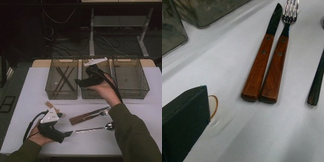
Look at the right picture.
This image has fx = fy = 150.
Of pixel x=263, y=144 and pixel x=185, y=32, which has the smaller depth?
Pixel x=263, y=144.
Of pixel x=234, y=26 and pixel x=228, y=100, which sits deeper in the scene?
Pixel x=234, y=26.
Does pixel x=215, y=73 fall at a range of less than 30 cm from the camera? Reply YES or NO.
YES.
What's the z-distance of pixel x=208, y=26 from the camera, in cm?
22 cm.
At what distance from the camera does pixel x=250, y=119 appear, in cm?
13 cm.
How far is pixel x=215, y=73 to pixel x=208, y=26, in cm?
9 cm.
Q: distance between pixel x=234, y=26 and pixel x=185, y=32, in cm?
7 cm.
